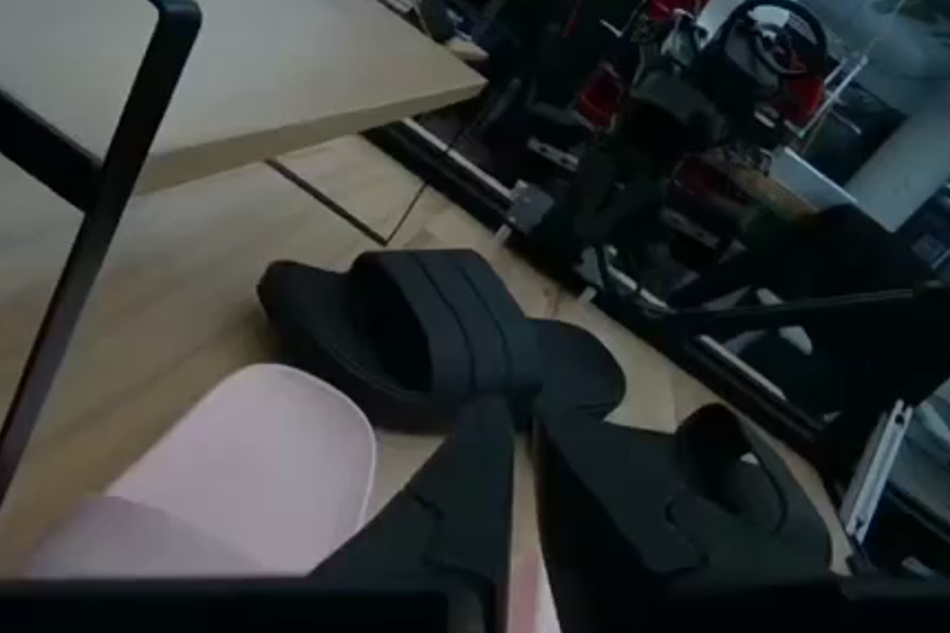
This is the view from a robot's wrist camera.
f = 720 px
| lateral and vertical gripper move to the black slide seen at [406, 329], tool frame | left 1.5 inches / down 3.2 inches |
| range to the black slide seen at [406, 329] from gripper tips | 10.9 inches |
